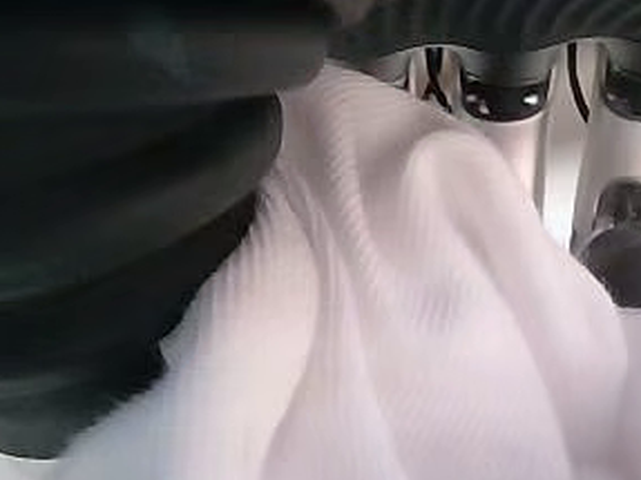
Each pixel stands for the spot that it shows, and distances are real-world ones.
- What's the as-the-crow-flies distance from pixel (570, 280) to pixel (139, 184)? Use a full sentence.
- Taking depth into account, pixel (570, 280) and pixel (139, 184) are 2 inches apart.
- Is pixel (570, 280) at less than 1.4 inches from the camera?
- no
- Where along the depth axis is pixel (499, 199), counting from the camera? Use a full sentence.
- The estimated depth of pixel (499, 199) from the camera is 4 inches.
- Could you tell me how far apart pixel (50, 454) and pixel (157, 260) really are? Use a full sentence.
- As the crow flies, pixel (50, 454) to pixel (157, 260) is 2 inches.
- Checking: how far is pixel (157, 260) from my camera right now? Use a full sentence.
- Pixel (157, 260) sits 3 inches from the camera.
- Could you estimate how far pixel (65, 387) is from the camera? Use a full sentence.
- The z-distance from the camera to pixel (65, 387) is 4 inches.
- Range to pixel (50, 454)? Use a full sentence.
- The scene depth at pixel (50, 454) is 4 inches.
